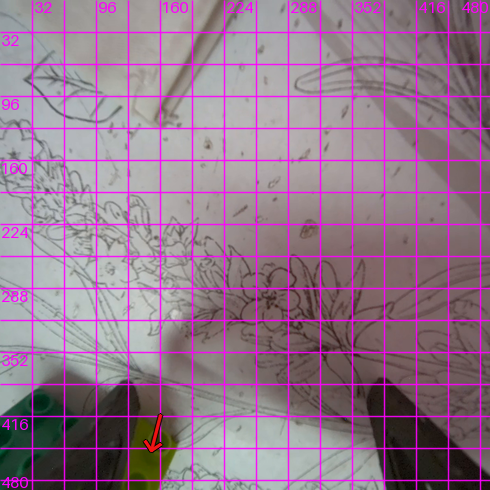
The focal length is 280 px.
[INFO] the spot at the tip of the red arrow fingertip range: 48mm
